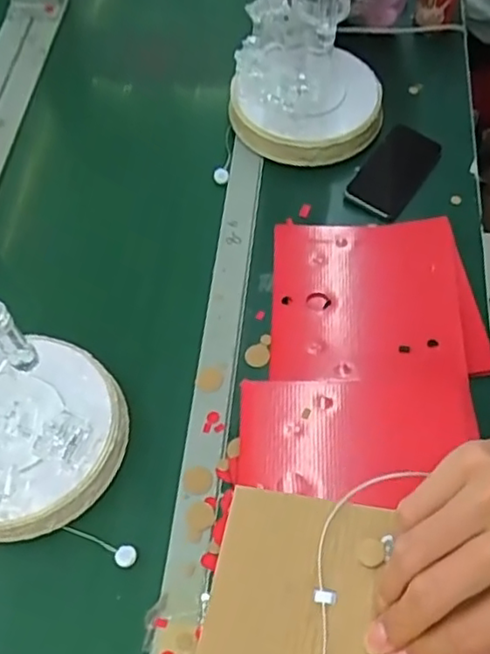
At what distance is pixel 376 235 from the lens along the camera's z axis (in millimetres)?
790

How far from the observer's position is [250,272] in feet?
2.648

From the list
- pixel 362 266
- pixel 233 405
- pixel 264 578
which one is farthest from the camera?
pixel 362 266

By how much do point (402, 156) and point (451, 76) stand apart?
202mm

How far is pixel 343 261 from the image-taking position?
776mm

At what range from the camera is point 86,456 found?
2.064 feet

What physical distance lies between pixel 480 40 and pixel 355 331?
942 mm

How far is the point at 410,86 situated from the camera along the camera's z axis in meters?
0.955

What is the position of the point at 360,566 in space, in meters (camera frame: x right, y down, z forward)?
(0.055, 0.114, 0.284)

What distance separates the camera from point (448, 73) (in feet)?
3.182

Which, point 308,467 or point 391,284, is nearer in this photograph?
point 308,467

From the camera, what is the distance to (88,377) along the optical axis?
0.668 metres

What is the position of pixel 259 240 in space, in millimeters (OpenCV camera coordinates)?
(25, -111, 834)

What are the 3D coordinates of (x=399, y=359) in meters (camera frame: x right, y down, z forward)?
(0.176, 0.038, 0.683)

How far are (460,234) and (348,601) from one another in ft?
2.049

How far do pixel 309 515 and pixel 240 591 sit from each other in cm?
4.9

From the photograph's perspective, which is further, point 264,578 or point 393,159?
point 393,159

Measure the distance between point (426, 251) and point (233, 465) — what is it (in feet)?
1.198

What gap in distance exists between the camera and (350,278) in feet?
2.512

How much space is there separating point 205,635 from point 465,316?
56.6 cm

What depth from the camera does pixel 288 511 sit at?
0.303 metres

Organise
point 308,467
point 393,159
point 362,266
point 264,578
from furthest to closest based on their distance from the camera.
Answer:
point 393,159 > point 362,266 > point 308,467 > point 264,578
